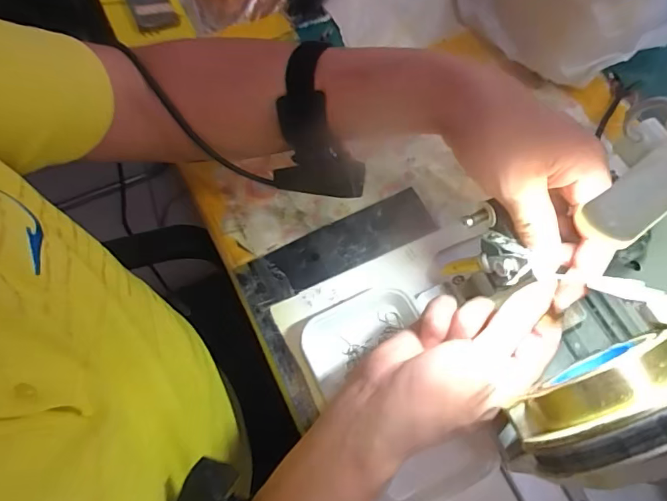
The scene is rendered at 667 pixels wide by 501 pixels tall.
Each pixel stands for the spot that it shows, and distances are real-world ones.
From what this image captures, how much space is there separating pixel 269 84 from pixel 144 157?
13.7cm

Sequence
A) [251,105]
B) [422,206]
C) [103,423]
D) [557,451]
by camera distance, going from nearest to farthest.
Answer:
[557,451] < [103,423] < [251,105] < [422,206]

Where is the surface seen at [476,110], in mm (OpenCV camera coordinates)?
(86, -84, 276)

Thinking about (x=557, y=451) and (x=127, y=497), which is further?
(x=127, y=497)

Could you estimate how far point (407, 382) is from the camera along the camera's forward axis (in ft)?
0.935

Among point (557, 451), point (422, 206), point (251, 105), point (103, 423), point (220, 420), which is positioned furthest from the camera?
point (422, 206)

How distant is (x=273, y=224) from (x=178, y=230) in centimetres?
17.1

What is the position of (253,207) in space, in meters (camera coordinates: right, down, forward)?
(-0.082, -0.044, 0.467)

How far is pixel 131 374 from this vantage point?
0.318m

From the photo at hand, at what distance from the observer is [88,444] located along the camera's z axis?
0.260m

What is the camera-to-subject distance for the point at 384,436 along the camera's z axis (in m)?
0.280

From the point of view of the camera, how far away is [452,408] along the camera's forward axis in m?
0.277

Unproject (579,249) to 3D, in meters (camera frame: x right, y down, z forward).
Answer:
(0.154, -0.001, 0.287)

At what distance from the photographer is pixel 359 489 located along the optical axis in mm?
283

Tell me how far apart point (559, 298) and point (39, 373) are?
0.998 feet

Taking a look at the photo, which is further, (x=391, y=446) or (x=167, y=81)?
(x=167, y=81)

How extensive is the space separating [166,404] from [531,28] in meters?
0.522

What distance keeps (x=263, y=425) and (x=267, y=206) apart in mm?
333

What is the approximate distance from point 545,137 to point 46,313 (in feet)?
0.997

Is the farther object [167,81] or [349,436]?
[167,81]

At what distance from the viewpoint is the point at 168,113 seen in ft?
1.194

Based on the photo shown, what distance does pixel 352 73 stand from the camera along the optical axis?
12.01 inches

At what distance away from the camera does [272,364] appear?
1.345 ft
